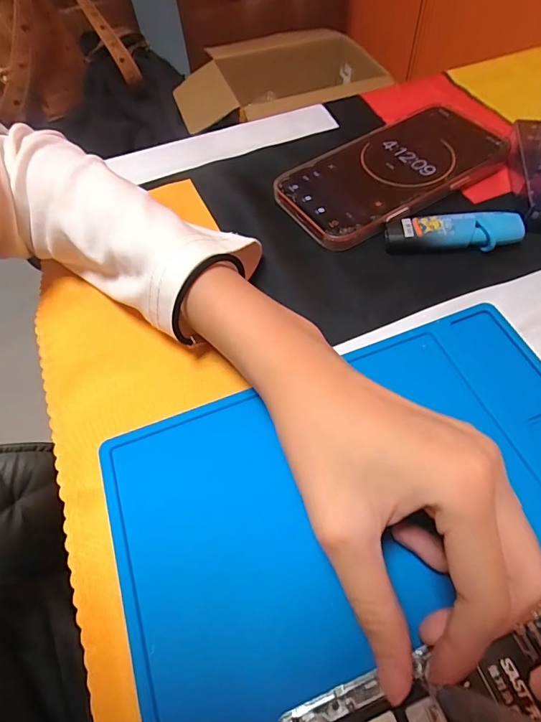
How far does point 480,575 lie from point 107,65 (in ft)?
3.644

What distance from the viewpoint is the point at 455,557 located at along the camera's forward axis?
133 millimetres

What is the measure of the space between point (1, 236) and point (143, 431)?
0.492 ft

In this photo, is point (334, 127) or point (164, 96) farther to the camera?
point (164, 96)

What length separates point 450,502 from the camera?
5.13 inches

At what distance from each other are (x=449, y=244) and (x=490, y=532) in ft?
0.627

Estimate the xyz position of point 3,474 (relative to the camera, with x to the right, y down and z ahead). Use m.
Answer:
(-0.271, 0.115, 0.422)

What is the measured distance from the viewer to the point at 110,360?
24.2cm

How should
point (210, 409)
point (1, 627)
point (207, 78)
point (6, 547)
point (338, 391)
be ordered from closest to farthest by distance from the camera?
point (338, 391), point (210, 409), point (1, 627), point (6, 547), point (207, 78)

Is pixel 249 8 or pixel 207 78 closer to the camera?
pixel 207 78

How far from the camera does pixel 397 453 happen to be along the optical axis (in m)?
0.143

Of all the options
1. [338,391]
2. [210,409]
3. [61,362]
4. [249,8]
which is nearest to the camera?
[338,391]

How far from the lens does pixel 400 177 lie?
29.5cm

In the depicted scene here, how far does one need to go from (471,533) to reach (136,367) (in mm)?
184

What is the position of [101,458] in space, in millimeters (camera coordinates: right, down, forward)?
(-84, 49, 206)

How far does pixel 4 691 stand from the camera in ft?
0.988

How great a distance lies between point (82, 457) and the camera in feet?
0.701

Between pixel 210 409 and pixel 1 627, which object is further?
pixel 1 627

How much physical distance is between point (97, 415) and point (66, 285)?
103mm

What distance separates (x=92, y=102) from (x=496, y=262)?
963mm

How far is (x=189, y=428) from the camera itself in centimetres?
21.3

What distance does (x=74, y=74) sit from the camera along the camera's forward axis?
2.876 feet

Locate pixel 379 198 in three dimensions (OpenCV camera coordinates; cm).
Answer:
(7.4, -11.1, 28.3)
